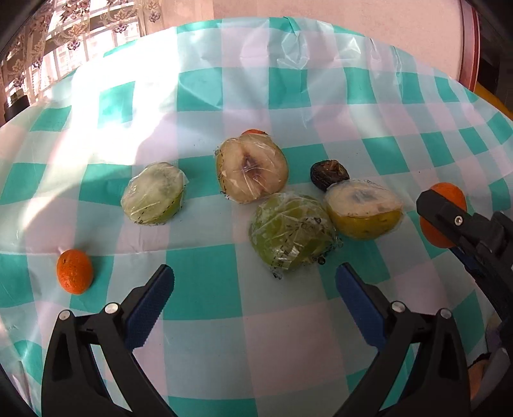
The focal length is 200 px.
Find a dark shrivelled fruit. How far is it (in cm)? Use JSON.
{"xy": [329, 175], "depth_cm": 17.0}
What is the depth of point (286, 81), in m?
0.21
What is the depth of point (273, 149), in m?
0.17
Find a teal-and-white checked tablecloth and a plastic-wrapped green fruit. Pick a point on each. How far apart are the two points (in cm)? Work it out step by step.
Teal-and-white checked tablecloth: at (205, 282), depth ≈ 13.0 cm
Plastic-wrapped green fruit: at (292, 231), depth ≈ 11.5 cm
Offset across the image ≈ 6.9 cm
Depth offset = 13.0 - 11.5 = 1.5 cm
Straight-line distance = √(offset across the image² + depth offset²) = √(6.9² + 1.5²) = 7.1 cm
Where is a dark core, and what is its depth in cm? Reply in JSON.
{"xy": [253, 168], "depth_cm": 16.2}
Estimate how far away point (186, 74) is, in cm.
18.3
